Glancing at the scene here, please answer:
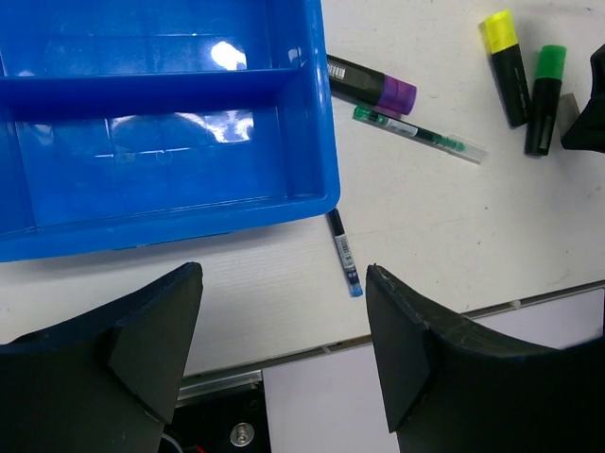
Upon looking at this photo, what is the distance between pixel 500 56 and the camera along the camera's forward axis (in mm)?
341

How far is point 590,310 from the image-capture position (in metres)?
0.419

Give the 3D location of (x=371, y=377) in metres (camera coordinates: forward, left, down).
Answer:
(0.339, -0.070, 0.135)

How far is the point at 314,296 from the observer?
12.53 inches

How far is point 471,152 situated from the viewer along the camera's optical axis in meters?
0.352

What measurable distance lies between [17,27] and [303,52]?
0.606 feet

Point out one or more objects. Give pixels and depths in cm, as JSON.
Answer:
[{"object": "green highlighter", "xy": [545, 99], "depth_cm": 35.6}, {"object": "bright blue plastic tray", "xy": [161, 170], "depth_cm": 26.9}]

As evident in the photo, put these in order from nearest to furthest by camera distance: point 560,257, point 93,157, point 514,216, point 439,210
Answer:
point 93,157 → point 439,210 → point 514,216 → point 560,257

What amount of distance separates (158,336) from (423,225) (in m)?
0.289

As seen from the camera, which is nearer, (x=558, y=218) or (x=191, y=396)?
(x=191, y=396)

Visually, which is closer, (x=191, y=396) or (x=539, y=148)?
(x=191, y=396)

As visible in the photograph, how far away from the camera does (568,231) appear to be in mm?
402

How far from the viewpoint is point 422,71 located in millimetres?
330

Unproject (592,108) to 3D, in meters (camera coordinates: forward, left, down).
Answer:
(0.327, -0.264, -0.109)

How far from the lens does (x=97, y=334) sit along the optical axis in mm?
76

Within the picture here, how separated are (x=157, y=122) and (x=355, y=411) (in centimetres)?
29.8

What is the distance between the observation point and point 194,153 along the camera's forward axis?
275mm

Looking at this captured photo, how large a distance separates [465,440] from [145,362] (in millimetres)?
76
